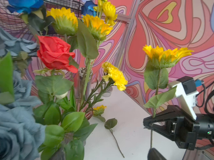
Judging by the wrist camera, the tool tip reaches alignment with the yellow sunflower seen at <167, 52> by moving up.
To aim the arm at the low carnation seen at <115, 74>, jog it 2.6 centimeters to the right and 0.5 centimeters up.
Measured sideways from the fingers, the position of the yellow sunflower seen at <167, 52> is 12.0 centimeters to the right.
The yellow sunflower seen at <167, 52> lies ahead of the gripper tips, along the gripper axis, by 15.6 centimeters.
